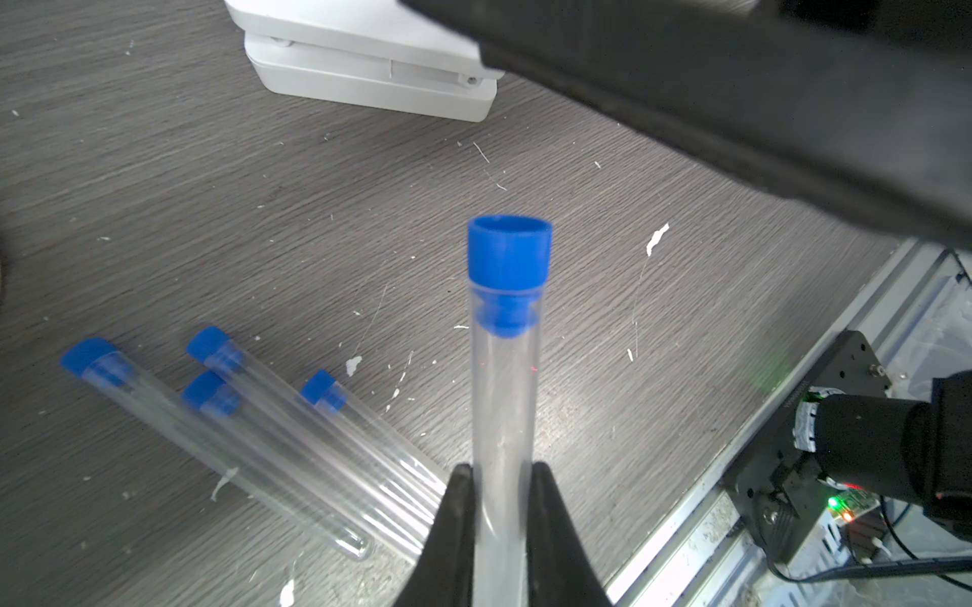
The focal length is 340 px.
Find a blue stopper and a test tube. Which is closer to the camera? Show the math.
Blue stopper: pixel (322, 390), depth ≈ 17.7 cm
Test tube: pixel (96, 361), depth ≈ 14.9 cm
Comparison: 14.9 < 17.7
Closer to the camera: test tube
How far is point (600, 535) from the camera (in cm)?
21.8
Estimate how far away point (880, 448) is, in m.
0.216
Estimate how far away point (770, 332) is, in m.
0.293
